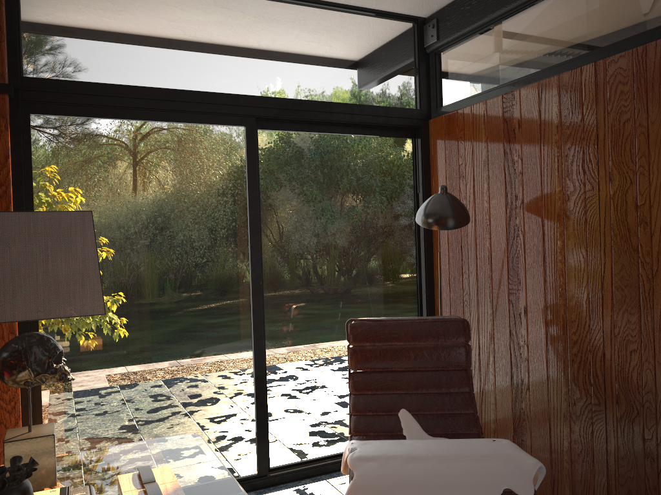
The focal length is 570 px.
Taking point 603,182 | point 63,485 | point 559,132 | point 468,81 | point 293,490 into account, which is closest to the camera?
point 63,485

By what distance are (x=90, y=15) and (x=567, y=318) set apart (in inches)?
101

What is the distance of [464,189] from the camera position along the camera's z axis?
3.14 metres

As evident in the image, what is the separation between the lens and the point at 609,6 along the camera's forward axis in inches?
91.8

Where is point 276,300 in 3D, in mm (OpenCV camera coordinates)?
(-288, 281, 3056)

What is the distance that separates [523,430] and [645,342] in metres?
0.85

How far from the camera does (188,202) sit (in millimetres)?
2810

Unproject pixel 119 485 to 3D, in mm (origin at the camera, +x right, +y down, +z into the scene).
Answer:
(-539, 609, 1461)

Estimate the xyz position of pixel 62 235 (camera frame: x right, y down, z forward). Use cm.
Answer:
(-69, -3, 147)

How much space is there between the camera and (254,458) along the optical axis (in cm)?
295

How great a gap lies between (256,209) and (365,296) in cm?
82

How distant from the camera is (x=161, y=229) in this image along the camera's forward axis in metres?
2.75

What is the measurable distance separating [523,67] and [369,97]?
2.84 feet

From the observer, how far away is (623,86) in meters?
2.25

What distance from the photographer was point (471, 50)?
3.10 m

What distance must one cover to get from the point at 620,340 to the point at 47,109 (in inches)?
103

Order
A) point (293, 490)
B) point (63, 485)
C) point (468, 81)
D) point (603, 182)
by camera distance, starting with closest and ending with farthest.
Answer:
point (63, 485) < point (603, 182) < point (293, 490) < point (468, 81)

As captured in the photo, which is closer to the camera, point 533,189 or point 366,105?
point 533,189

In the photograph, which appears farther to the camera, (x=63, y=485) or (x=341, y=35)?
(x=341, y=35)

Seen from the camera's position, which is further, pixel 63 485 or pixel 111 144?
pixel 111 144

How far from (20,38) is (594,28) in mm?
2460

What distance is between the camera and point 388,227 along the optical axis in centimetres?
336

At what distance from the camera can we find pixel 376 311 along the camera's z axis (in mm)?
3321
